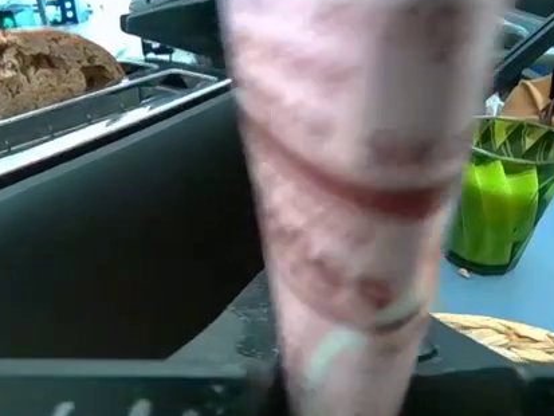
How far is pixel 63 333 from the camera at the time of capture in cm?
15.4

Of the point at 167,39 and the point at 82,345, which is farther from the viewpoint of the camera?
the point at 167,39

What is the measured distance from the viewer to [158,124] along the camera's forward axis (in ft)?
0.625

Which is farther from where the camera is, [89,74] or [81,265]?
[89,74]

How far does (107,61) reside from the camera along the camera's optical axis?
0.235 meters

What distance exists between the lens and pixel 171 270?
0.638ft

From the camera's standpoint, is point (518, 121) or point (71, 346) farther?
point (518, 121)

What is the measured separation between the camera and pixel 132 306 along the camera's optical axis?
0.586ft

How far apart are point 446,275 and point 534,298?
0.066 metres

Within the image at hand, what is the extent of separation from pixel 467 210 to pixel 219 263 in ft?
0.712

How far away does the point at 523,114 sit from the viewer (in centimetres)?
116.5

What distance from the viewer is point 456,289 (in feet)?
1.145

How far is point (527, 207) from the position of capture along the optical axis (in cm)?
32.4

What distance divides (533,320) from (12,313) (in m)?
0.333

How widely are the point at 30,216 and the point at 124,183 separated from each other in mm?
37

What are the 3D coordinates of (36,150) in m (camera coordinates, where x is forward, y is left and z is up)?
(0.160, 0.090, 0.021)

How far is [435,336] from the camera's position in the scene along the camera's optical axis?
0.065m

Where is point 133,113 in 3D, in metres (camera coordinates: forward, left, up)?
(0.198, 0.066, 0.043)

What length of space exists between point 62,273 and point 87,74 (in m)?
0.125

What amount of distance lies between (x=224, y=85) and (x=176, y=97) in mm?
29

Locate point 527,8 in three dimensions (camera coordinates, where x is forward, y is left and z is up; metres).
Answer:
(2.219, -1.289, 1.025)

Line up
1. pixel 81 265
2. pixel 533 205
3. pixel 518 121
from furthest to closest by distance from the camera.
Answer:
pixel 518 121
pixel 533 205
pixel 81 265

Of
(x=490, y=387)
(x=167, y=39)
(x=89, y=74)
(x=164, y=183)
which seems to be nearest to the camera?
(x=490, y=387)
